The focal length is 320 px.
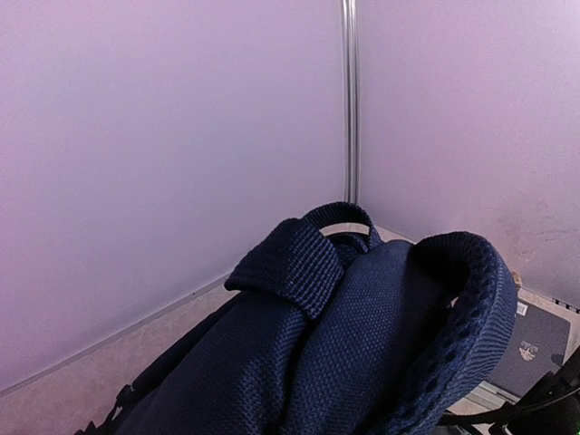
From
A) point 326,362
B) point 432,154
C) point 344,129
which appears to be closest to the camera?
point 326,362

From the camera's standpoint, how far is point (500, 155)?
585mm

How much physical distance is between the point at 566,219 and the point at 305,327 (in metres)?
0.73

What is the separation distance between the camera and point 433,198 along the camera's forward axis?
76.0cm

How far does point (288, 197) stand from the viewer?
795mm

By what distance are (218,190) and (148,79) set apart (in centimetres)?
26.8

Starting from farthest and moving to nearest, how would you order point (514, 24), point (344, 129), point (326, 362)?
1. point (344, 129)
2. point (514, 24)
3. point (326, 362)

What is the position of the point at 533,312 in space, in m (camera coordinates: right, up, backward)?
(0.450, -0.174, -0.458)

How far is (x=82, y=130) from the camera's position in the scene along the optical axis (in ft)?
1.37

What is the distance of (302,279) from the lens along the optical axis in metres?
0.08

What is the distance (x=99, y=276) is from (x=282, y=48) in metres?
0.60

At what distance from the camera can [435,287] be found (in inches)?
3.09

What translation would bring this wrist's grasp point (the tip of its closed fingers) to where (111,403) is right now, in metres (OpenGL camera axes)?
(-0.295, -0.253, -0.312)

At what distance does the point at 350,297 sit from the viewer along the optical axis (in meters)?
0.07

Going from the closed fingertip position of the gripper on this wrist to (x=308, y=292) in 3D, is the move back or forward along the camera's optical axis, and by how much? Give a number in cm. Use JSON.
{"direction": "back", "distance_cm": 2.0}

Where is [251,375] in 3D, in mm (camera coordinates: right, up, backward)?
(-8, -32, -59)

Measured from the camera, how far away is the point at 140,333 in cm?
54.9

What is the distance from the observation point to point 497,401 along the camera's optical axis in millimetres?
354

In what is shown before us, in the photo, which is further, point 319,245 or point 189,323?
point 189,323

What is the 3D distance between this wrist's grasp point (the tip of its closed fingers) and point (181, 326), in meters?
0.54

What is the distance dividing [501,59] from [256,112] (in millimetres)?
536

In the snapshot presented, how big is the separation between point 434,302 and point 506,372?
465mm

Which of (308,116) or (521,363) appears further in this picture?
(308,116)

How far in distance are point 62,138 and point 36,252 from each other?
0.19 metres

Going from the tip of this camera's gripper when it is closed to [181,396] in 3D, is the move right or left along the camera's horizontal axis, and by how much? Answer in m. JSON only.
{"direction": "left", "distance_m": 0.026}

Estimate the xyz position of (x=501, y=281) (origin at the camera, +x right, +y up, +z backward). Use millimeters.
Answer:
(49, -15, -63)

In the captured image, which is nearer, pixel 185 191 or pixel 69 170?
pixel 69 170
